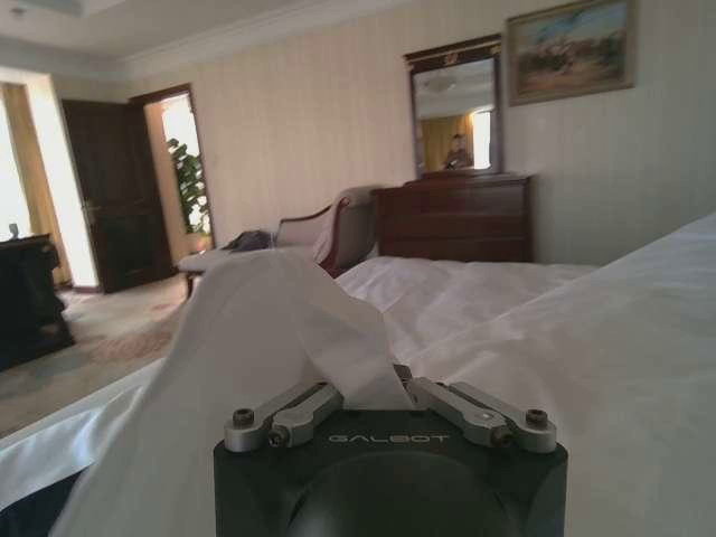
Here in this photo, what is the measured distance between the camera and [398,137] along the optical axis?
3584mm

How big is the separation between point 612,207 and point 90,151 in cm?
470.4

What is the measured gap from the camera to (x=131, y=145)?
15.520 ft

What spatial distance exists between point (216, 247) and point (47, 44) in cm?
236.7

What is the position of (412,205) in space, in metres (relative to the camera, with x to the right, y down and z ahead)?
(0.434, -0.483, 3.201)

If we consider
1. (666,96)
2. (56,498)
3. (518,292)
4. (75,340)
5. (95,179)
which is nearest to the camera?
(56,498)

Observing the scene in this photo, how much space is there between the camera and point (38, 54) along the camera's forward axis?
158.65 inches

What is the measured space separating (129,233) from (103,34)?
75.68 inches

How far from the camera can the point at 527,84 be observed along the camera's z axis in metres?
3.088

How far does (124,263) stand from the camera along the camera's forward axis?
471.7cm

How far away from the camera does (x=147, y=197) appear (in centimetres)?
485.1

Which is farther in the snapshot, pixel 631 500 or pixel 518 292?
pixel 518 292

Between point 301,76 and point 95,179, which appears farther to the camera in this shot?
point 95,179

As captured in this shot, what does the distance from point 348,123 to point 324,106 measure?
0.269 metres

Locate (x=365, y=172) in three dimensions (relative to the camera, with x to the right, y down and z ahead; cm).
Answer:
(10.9, -85.0, 378.3)

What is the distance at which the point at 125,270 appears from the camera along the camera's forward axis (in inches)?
186.24

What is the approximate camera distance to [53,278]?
302.7 centimetres

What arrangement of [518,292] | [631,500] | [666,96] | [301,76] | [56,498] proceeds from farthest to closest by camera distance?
[301,76] → [666,96] → [518,292] → [56,498] → [631,500]

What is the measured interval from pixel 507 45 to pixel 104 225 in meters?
4.086

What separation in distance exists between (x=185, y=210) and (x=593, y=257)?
14.416ft

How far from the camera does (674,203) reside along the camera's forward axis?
2.876 m

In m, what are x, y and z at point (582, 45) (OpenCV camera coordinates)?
(1.530, -1.509, 2.896)
